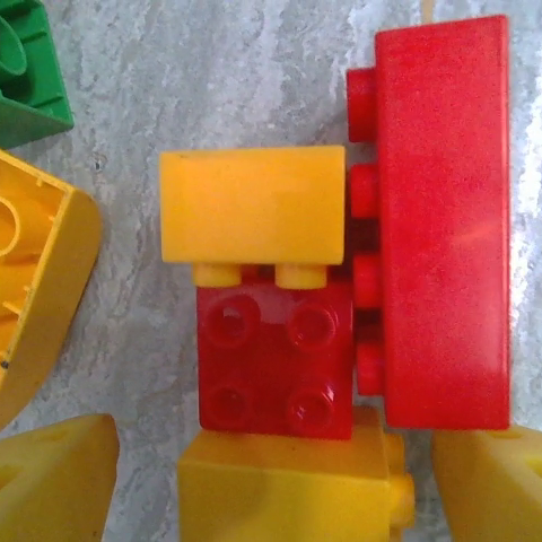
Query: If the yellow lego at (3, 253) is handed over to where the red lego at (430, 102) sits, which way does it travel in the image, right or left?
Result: Right.
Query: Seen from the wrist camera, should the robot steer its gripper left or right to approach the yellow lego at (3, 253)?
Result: Left.
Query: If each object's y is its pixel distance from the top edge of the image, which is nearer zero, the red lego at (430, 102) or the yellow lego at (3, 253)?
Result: The red lego.
